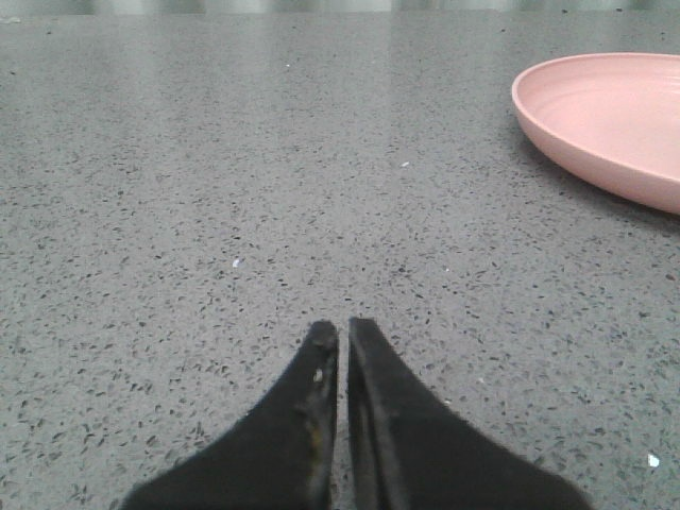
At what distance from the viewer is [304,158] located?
11.83 inches

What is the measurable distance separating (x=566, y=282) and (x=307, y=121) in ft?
0.659

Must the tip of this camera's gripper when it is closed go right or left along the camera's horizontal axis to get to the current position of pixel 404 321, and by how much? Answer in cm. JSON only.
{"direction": "right", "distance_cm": 2.4}

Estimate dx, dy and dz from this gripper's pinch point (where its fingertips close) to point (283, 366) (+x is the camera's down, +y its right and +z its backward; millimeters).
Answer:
(11, -19, -58)

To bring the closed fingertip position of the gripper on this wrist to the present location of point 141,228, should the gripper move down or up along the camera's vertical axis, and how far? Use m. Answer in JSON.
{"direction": "up", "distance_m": 0.035}

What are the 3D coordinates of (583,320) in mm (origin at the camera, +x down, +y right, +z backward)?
(31, 88, -190)

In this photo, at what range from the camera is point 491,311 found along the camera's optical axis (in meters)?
0.195

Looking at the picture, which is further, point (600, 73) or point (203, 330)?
point (600, 73)

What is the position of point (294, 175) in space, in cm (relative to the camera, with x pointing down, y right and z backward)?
(-3.1, -2.5, -28.4)

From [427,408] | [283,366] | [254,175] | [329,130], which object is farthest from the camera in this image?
[329,130]

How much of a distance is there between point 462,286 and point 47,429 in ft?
0.487

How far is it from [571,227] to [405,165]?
0.094 m

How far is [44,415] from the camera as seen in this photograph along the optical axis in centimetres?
16.0

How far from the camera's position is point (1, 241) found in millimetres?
235

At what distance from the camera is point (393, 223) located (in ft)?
0.799

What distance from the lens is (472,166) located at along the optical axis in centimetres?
29.0

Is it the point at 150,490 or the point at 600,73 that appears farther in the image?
the point at 600,73

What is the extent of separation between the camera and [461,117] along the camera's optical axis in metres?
0.348

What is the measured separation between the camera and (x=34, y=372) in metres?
0.173

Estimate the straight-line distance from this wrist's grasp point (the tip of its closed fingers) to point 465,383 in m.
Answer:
0.067

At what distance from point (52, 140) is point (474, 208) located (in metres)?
0.255

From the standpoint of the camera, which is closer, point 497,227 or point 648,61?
point 497,227

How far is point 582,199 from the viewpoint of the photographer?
0.259m

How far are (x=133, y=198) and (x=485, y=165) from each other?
7.36 inches

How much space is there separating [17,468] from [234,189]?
15.7cm

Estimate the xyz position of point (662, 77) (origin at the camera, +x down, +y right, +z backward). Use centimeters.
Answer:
(-10.6, 21.7, -35.7)

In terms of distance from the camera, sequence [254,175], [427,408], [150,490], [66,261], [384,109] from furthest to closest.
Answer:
1. [384,109]
2. [254,175]
3. [66,261]
4. [427,408]
5. [150,490]
